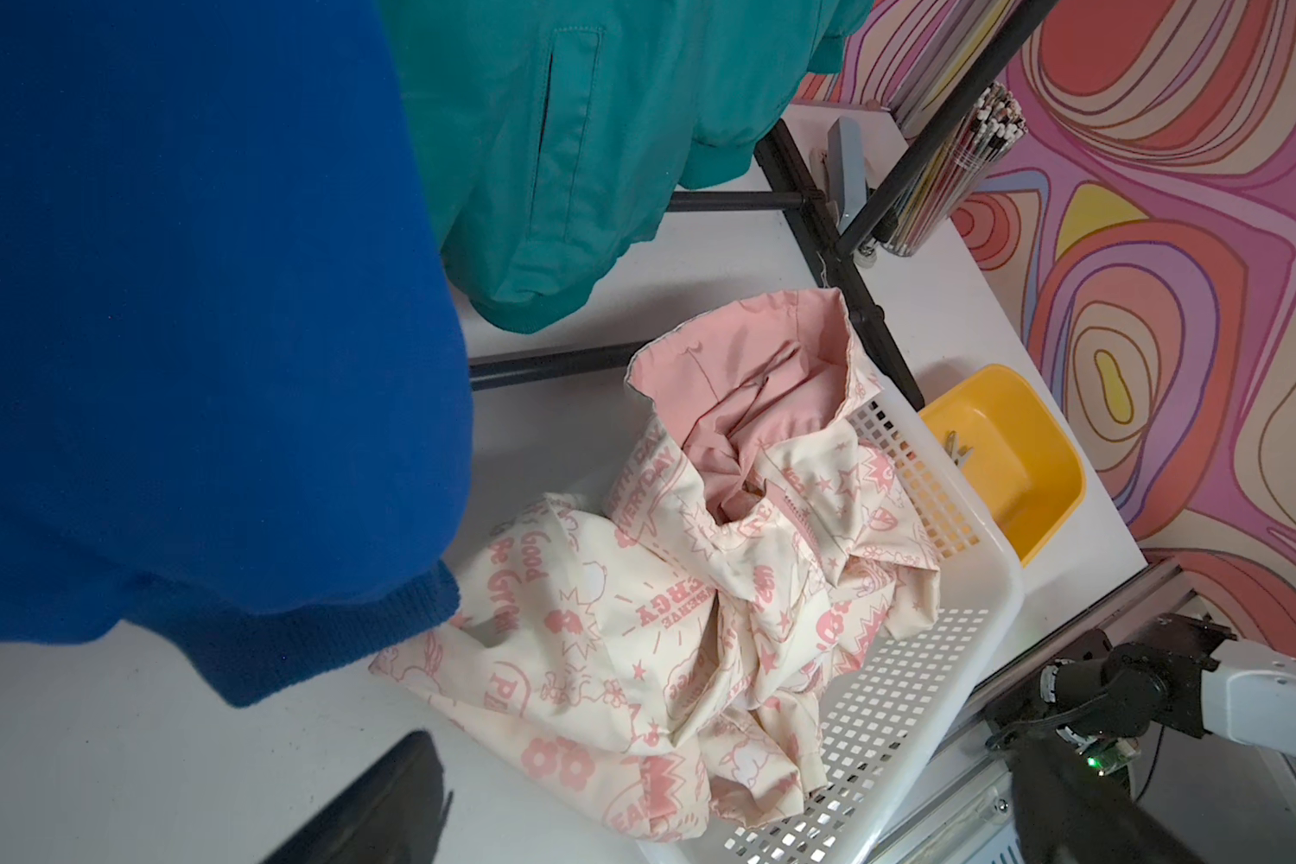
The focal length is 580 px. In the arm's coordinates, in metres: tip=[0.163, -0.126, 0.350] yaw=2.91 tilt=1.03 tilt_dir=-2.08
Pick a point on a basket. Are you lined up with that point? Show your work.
Basket: pixel (901, 697)
Spot straight below the gripper: (525, 773)
Offset right in the picture ≈ 0.267 m
Offset up in the picture ≈ 0.045 m
Picture right, in the arm's axes = (cos(yaw), sin(yaw)) = (cos(2.91), sin(2.91)) = (-0.973, 0.230)
Picture up, in the arm's axes = (-sin(yaw), cos(yaw)) = (-0.230, -0.973)
Move = offset right × picture right + offset up × picture up = 0.267 × (-0.973, 0.230) + 0.045 × (-0.230, -0.973) = (-0.270, 0.018) m
Goal = tip + move = (0.163, -0.126) + (-0.270, 0.018) = (-0.107, -0.108) m
Length of the move = √((-0.270)² + 0.018²) = 0.271 m
Lined up (within 0.02 m)? 0.271 ≥ 0.02, so no
